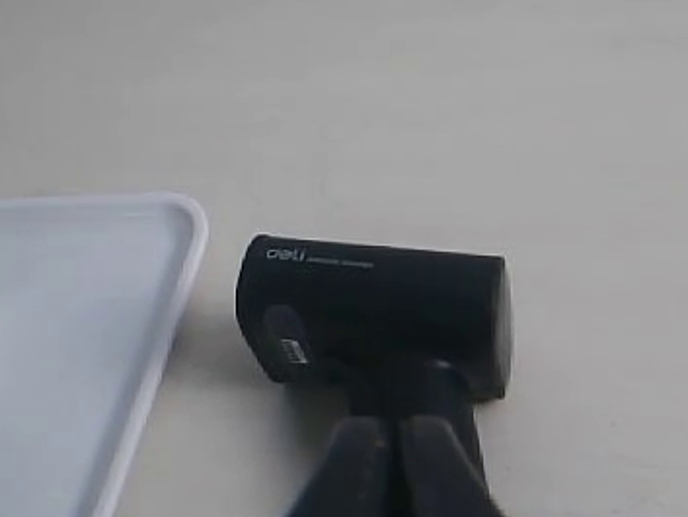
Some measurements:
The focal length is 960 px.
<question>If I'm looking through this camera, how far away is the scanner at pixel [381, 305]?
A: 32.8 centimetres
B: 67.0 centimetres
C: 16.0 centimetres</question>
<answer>A</answer>
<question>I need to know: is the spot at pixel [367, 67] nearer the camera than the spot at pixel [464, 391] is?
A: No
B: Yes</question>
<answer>A</answer>
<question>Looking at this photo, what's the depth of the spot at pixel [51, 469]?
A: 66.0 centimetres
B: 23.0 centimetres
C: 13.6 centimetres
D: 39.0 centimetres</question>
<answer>D</answer>
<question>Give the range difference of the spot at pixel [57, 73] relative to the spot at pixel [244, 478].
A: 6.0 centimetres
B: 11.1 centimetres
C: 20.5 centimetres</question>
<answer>C</answer>
